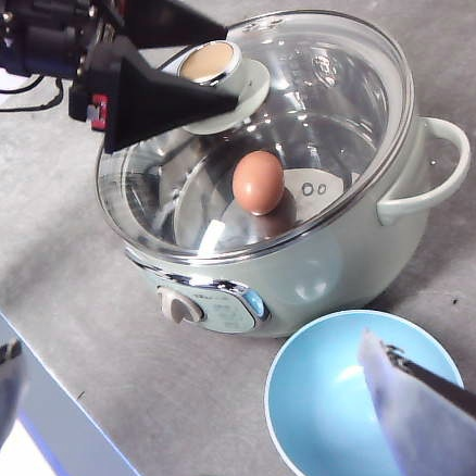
**Question:** sideways + vertical offset from gripper axis to the lid
Answer in centimeters. Roughly is fine. Leave out the unit. Positive means right and down.
**Answer:** 10, -6

**Question:** sideways + vertical offset from gripper axis to the plate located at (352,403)
Answer in centimeters. Roughly is fine. Leave out the unit. Positive means right and down.
**Answer:** 11, 15

**Question:** The steamer sideways from the fingers: how far? Answer in centimeters. Roughly is fine. Leave out the unit. Count right as positive.
**Answer:** 8

**Question:** How far should I advance the hand so its fingertips are level with the plate? Answer in centimeters. Roughly is fine. Leave out the unit.
**Answer:** 17

**Question:** Determine if the end effector, advanced 60 cm along its pointing direction, would still be short of the lid.
**Answer:** no

**Question:** Is the brown egg within 2 cm of the gripper's line of approach?
**Answer:** no

